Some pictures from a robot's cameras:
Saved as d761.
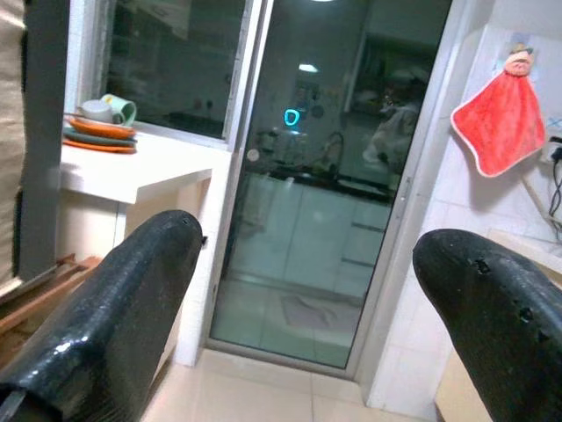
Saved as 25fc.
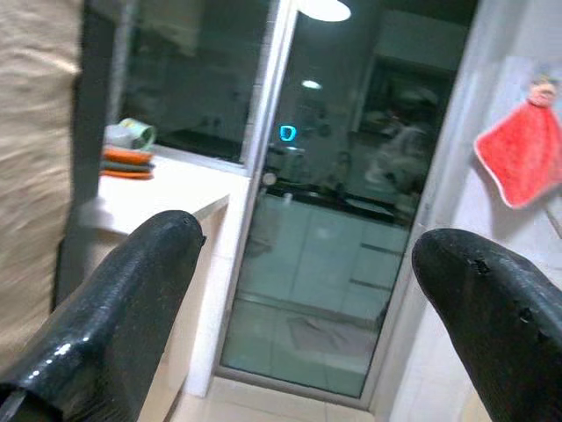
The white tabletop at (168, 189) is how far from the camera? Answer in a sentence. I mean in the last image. Measured from the camera, the white tabletop at (168, 189) is 906 mm away.
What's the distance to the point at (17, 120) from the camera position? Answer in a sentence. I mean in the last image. Along the camera's viewing axis, the point at (17, 120) is 309 mm out.
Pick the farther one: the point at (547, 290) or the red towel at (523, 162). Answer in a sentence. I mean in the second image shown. Seen from the camera, of the point at (547, 290) and the red towel at (523, 162) the further one is the red towel at (523, 162).
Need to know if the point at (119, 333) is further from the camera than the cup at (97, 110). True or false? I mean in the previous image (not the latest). False.
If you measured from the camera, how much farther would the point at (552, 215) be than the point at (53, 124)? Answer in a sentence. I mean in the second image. The front-to-back separation from the point at (53, 124) back to the point at (552, 215) is 651 mm.
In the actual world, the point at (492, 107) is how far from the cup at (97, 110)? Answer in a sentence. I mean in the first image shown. In the real scene, the point at (492, 107) and the cup at (97, 110) are separated by 1052 mm, point to point.
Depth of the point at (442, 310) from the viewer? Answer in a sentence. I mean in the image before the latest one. Along the camera's viewing axis, the point at (442, 310) is 94 mm out.
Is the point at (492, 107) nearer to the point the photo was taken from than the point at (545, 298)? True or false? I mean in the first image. False.
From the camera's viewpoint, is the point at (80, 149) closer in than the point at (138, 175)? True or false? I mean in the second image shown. True.
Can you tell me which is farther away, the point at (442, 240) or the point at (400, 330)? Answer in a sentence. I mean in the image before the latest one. Comparing the point at (442, 240) with the point at (400, 330), the object at greater depth is the point at (400, 330).
